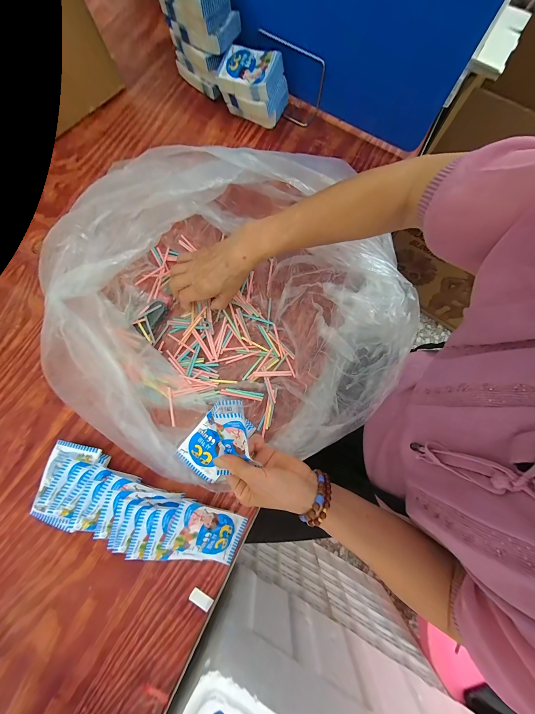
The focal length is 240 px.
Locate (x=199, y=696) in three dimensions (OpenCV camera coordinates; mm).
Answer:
(-86, 425, 300)

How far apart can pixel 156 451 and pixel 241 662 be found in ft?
1.02

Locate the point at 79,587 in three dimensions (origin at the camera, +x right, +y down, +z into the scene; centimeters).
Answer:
(-26.8, 32.8, 34.1)

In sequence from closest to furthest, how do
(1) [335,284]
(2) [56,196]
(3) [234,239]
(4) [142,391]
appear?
(3) [234,239] < (4) [142,391] < (1) [335,284] < (2) [56,196]

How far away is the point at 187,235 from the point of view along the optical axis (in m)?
0.44

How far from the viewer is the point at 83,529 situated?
1.052 ft

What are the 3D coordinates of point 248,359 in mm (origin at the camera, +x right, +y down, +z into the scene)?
(-31, 4, 398)

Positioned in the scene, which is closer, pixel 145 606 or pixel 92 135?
pixel 145 606

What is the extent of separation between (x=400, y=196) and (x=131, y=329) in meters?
0.41

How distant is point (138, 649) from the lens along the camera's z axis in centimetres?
32.9

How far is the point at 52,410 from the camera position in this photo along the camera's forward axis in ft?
1.30

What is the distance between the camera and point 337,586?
707mm

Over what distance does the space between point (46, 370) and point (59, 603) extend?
1.096 feet

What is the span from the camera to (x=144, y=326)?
1.289 ft

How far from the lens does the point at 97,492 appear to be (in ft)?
1.07

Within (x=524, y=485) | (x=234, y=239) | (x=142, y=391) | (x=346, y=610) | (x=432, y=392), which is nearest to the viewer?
(x=524, y=485)

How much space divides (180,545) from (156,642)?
0.14m

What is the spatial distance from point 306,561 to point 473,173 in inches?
38.11

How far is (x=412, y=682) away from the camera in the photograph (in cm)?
45.5

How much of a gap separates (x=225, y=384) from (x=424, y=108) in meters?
0.98

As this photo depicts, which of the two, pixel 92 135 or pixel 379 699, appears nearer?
pixel 379 699

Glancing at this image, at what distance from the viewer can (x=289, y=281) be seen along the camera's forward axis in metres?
0.40

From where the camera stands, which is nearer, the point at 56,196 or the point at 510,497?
the point at 510,497
